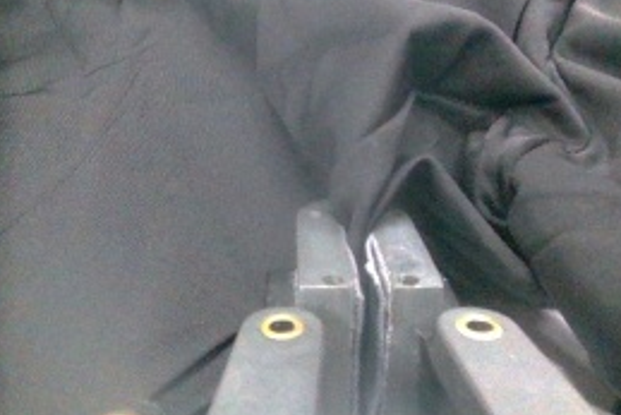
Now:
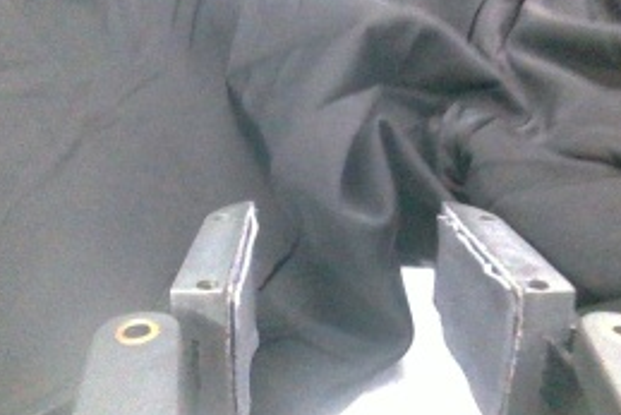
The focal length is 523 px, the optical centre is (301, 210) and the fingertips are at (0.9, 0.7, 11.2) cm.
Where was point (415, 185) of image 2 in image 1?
[448, 213]
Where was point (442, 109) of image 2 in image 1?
[485, 124]
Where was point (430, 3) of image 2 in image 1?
[469, 3]
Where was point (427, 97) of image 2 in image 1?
[469, 109]
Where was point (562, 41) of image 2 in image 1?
out of view
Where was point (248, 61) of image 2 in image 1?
[276, 66]
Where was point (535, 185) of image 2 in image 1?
[599, 225]
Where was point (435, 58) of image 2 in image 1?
[484, 66]
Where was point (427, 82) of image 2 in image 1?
[473, 93]
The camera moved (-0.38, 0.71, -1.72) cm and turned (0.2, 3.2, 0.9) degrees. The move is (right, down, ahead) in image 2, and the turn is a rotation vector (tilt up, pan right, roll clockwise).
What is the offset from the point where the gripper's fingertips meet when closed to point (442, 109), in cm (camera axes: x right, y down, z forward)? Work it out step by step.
Match in image 1: (485, 124)
Lens distortion: small
Corrected for the turn = (485, 124) rotated by (-0.2, -3.2, -0.9) degrees = (451, 125)
Parallax in y = 125 − 109 = 16 px
Pixels from centre = 125 − 210 = -85 px
Depth = (focal length × move down − pixels from centre × move ahead) ÷ parallax = (523 × 0.71 − (-85) × (-1.72)) ÷ 16 = (371.33 − 146.2) ÷ 16 = 225.13 ÷ 16 = 14.1 cm
Right of the camera = (x − centre x) × depth ÷ focal length = (442 − 301) × 14.1 ÷ 523 = 3.8 cm
Down from the camera = (y − centre y) × depth ÷ focal length = (109 − 210) × 14.1 ÷ 523 = -2.7 cm
From the fingertips = (right, down, depth) − fingertips = (3.8, -2.7, 14.1) − (0.9, 0.7, 11.2) = (2.9, -3.4, 2.9) cm
Between the fingers? no
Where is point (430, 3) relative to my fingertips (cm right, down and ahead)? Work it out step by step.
Match in image 1: (469, 3)
Lens distortion: small
Corrected for the turn = (469, 3) rotated by (-0.2, -3.2, -0.9) degrees = (434, 6)
Parallax in x = 434 − 430 = 4 px, too small to triangulate
Depth by eye ≈ 17.4 cm
Right of the camera = (x − centre x) × depth ÷ focal length = (430 − 301) × 17.4 ÷ 523 = 4.3 cm
Down from the camera = (y − centre y) × depth ÷ focal length = (3 − 210) × 17.4 ÷ 523 = -6.9 cm
From the fingertips = (right, down, depth) − fingertips = (4.3, -6.9, 17.4) − (0.9, 0.7, 11.2) = (3.4, -7.6, 6.2) cm
Between the fingers? no
